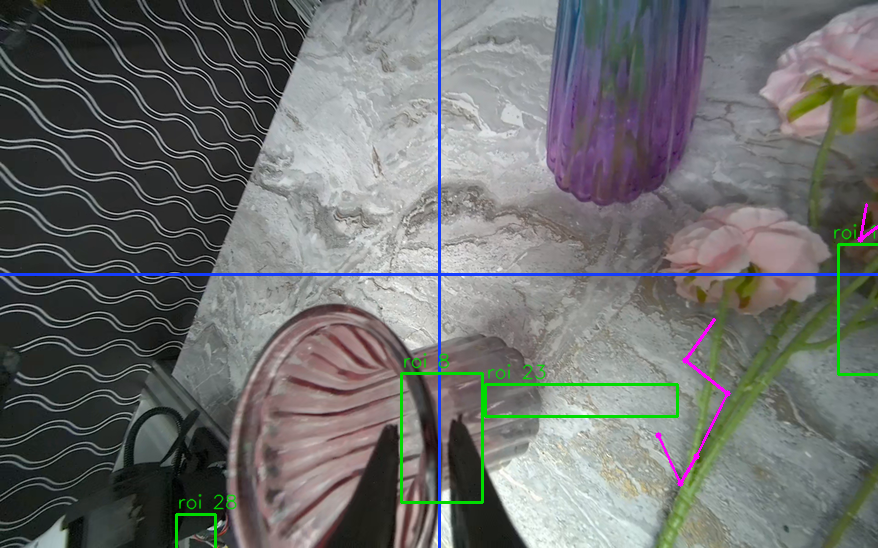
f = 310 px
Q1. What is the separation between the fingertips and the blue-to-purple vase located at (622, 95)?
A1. 22.1 cm

